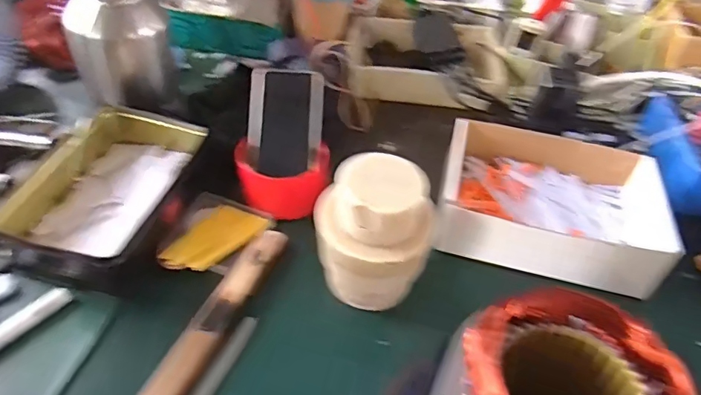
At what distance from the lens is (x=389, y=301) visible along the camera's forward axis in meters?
0.52

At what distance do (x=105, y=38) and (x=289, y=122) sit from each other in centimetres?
25.5

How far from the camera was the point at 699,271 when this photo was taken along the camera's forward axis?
2.026 ft

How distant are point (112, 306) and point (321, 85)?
350 mm

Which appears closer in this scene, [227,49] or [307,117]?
[307,117]

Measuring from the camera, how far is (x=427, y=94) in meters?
0.76

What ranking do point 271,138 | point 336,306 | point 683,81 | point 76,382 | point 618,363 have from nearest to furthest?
point 618,363, point 76,382, point 336,306, point 271,138, point 683,81

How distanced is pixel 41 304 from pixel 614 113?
84.2 centimetres

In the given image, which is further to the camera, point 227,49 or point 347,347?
point 227,49

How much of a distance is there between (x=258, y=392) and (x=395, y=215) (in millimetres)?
208

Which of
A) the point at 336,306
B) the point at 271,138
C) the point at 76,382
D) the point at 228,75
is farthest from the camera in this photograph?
the point at 228,75

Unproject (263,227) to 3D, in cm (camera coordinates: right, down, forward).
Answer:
(-10.4, 3.6, 60.8)

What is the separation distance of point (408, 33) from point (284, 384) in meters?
0.63

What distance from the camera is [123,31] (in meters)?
0.65

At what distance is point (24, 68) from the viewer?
83.5 centimetres

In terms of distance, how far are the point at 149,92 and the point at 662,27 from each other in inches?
30.39

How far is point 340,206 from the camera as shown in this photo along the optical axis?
482 mm

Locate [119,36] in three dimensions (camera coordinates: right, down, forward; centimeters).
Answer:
(-29.5, -20.6, 64.5)

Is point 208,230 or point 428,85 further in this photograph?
point 428,85

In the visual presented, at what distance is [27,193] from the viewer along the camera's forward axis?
0.55 m

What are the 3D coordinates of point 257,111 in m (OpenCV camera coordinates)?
(-0.117, -0.108, 0.637)

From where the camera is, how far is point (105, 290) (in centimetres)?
53.2

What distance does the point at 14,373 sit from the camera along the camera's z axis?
0.47m
